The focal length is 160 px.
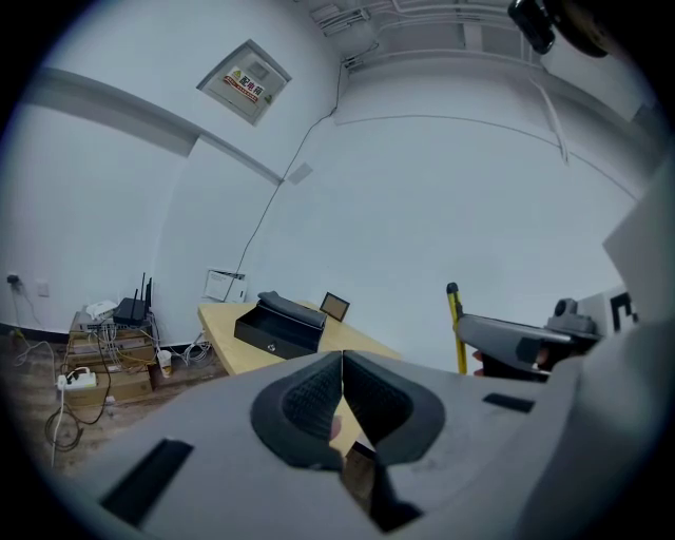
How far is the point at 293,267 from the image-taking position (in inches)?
40.95

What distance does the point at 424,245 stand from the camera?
679 millimetres

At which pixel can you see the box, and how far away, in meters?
(280, 324), 0.505 meters

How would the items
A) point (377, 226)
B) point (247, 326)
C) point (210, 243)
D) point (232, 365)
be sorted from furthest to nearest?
point (210, 243) > point (377, 226) > point (247, 326) > point (232, 365)

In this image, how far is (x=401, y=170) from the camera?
772 millimetres

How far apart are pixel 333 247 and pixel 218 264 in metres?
0.815

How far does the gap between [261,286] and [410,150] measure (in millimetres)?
1395

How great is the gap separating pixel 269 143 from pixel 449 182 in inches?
45.33

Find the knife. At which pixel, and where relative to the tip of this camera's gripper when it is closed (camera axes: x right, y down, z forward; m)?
(455, 326), offset (0.106, 0.003, 0.022)

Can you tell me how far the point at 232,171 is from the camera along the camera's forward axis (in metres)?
0.820

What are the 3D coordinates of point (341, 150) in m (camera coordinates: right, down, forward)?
(0.017, -0.872, 1.003)

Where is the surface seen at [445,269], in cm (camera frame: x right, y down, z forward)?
(46.7, 0.0, 62.2)

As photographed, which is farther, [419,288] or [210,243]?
[210,243]

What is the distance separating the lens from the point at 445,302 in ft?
1.984

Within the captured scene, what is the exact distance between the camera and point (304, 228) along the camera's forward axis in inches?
41.09

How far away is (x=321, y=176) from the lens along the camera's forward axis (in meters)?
1.049

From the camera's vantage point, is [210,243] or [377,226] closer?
[377,226]

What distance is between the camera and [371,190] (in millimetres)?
845

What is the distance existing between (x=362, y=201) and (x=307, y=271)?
20.95 inches
